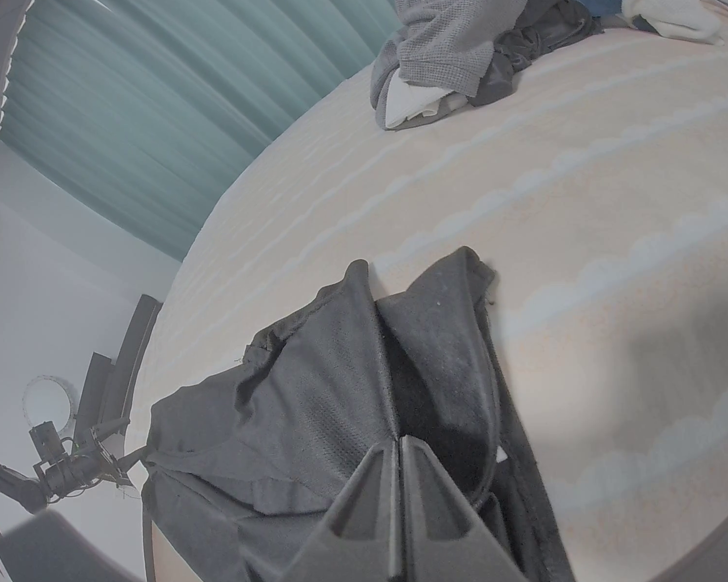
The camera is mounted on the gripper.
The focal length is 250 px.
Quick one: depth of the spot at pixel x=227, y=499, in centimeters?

15.2 cm

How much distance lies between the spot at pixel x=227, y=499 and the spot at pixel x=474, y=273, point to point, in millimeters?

242 mm

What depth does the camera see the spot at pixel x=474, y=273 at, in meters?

0.110 m

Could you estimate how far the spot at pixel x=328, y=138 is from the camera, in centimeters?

44.8 cm

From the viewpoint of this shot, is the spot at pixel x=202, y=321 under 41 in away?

Yes

